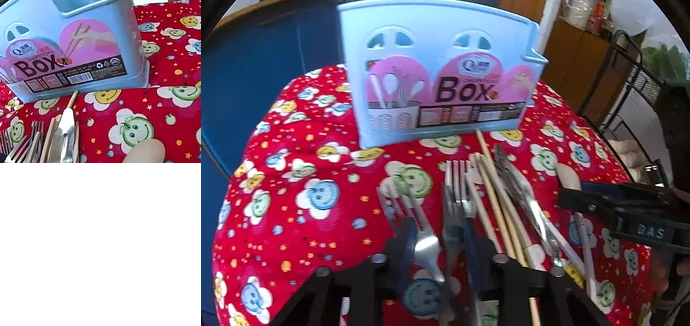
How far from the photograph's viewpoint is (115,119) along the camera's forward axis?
153 millimetres

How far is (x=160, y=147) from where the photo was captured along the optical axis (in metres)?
0.115

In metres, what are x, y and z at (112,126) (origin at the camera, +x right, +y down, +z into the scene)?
(0.011, 0.039, 0.150)

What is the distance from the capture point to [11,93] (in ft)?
1.032

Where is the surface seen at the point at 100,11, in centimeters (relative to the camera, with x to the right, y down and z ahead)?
(-0.1, -5.6, 13.2)

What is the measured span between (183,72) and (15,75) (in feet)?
0.647

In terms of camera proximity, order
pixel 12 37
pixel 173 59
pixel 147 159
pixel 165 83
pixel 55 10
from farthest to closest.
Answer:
pixel 173 59 → pixel 165 83 → pixel 12 37 → pixel 55 10 → pixel 147 159

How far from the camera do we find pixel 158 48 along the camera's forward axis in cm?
23.5

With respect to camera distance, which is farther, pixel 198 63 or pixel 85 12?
pixel 198 63

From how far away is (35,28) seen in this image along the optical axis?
147 millimetres

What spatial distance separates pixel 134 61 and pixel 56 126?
3.96 inches

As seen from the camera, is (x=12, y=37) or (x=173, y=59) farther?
(x=173, y=59)

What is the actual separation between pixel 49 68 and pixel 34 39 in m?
0.038

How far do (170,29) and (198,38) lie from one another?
0.179ft

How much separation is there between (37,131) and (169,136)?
133mm

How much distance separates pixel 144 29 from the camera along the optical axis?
286 mm

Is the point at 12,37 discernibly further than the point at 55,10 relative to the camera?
Yes

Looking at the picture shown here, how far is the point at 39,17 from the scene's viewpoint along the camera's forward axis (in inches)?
5.48

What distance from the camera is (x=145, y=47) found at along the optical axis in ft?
0.805

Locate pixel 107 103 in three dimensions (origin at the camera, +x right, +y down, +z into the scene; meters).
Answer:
(0.007, 0.021, 0.166)

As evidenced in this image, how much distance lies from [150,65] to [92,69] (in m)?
0.081

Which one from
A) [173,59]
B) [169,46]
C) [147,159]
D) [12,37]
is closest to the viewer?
[147,159]

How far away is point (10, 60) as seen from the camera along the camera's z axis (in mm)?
181
